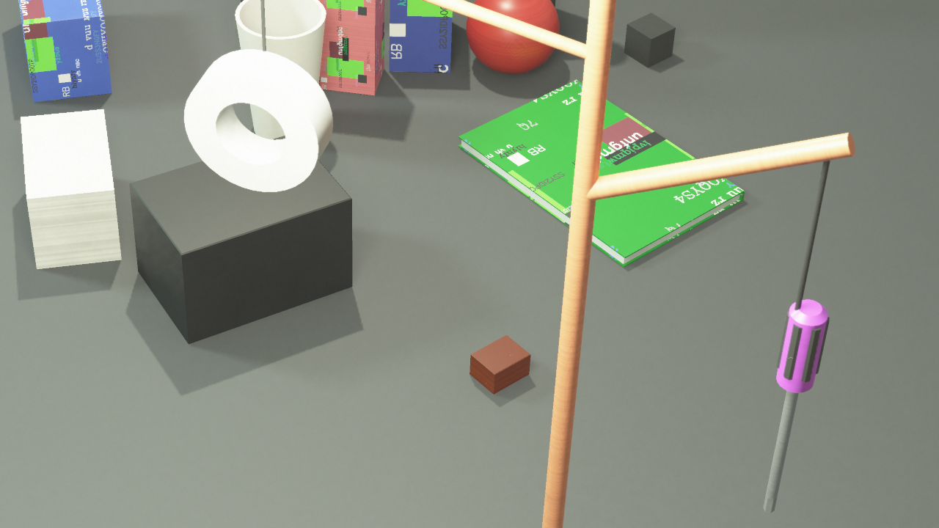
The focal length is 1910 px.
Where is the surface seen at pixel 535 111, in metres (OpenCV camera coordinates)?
(0.051, -0.118, 1.474)

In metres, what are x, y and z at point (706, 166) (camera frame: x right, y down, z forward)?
(0.096, -0.040, 0.772)

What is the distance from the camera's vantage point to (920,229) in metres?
1.395

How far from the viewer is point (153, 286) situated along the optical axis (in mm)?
1303

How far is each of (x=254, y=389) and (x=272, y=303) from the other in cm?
7.3

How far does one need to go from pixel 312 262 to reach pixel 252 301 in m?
0.048

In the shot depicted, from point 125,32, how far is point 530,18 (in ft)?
1.101

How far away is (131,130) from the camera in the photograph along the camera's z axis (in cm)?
145.2

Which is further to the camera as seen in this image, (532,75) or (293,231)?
(532,75)

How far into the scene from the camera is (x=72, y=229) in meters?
1.310

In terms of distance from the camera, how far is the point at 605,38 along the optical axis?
29.40 inches

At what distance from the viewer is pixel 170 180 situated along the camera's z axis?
4.196 ft

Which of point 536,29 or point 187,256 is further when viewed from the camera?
point 187,256

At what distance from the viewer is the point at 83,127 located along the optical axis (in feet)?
4.427

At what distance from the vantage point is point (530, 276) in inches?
52.74

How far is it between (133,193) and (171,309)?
82 millimetres
